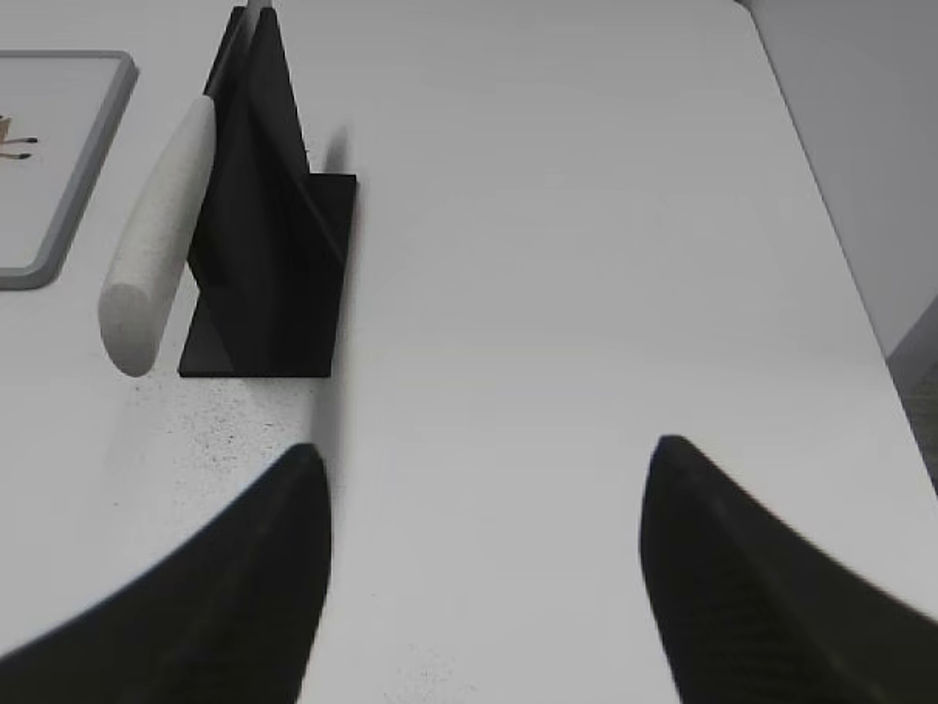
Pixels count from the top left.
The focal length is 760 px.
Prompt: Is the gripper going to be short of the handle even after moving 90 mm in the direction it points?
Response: Yes

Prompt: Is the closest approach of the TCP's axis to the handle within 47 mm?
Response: No

